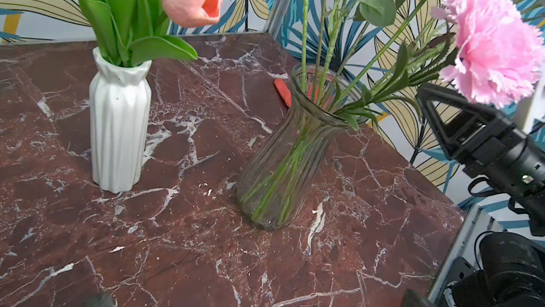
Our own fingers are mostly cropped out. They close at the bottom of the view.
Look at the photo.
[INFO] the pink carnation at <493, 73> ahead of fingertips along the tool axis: 92 mm
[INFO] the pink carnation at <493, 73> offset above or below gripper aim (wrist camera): up 47 mm
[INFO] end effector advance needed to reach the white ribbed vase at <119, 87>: 218 mm
